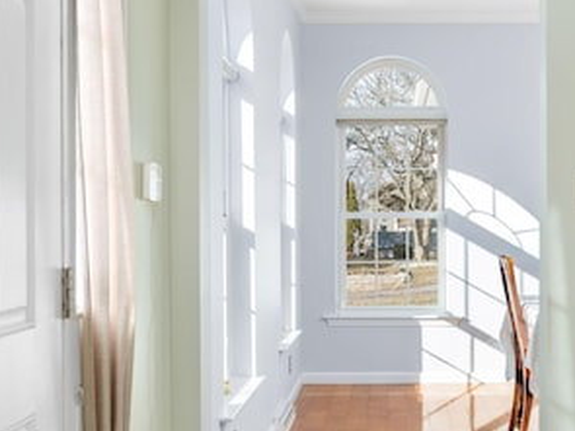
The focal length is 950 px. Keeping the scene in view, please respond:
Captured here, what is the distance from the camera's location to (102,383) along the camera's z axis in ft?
7.21

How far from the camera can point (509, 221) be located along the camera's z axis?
23.2 feet

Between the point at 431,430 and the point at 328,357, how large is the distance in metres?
1.82

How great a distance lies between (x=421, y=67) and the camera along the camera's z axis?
717 centimetres

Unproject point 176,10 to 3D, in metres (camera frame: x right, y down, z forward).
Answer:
(-0.33, -0.62, 2.91)

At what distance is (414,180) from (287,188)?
3.95 feet

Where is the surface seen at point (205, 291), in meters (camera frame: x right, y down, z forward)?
(-0.25, 0.23, 2.96)

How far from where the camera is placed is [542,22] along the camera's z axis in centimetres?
283

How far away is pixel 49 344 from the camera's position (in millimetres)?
2035

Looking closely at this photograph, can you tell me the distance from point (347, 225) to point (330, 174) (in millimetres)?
440

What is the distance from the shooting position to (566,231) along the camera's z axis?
9.12ft

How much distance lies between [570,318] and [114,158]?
1.44 meters

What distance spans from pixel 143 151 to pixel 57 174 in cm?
59

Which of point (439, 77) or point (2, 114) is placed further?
point (439, 77)

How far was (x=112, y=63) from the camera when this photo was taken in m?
2.23

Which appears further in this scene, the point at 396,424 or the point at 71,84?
the point at 396,424

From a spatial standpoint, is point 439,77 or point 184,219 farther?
point 439,77

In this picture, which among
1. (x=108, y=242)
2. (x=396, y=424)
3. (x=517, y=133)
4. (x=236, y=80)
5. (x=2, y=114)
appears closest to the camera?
(x=2, y=114)

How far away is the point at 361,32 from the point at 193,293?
4658 mm

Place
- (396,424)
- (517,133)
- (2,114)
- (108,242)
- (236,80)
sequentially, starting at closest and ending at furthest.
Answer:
(2,114)
(108,242)
(236,80)
(396,424)
(517,133)

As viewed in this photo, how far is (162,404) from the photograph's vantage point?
9.33ft

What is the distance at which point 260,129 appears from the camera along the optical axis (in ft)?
16.9

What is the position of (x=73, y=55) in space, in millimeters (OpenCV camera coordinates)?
(-464, -349, 2139)
